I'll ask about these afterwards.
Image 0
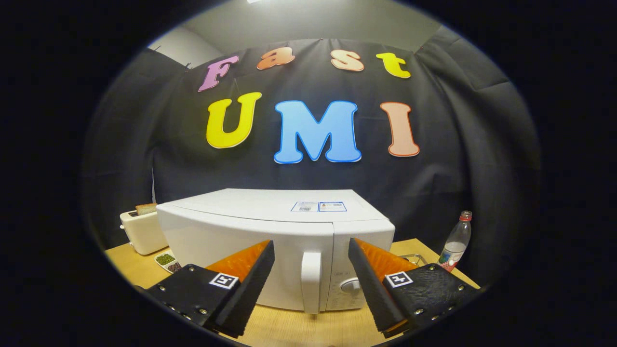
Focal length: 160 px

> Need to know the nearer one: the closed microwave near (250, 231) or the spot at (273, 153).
The closed microwave near (250, 231)
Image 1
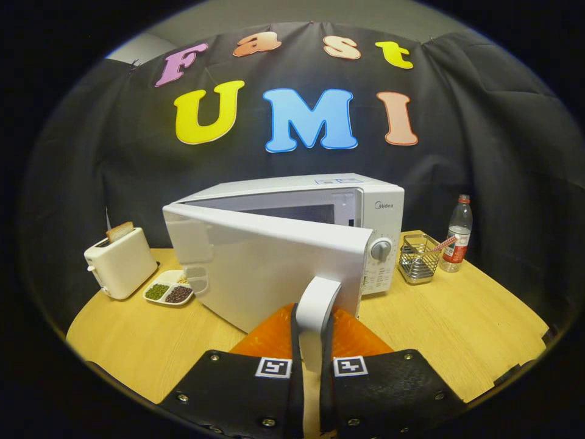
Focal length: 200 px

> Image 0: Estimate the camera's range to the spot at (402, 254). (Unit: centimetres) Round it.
35 centimeters
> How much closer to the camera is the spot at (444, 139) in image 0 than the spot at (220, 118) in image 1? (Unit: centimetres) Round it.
12 centimeters
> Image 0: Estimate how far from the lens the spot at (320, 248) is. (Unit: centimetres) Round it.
14 centimeters
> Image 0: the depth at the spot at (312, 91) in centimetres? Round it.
58 centimeters
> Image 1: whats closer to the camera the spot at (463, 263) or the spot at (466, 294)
The spot at (466, 294)
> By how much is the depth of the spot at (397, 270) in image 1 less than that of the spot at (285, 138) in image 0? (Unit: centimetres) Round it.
17 centimeters
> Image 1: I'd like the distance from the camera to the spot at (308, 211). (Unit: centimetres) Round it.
29 centimeters
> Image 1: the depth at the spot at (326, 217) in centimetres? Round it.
30 centimeters
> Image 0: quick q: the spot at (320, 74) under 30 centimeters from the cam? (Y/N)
N
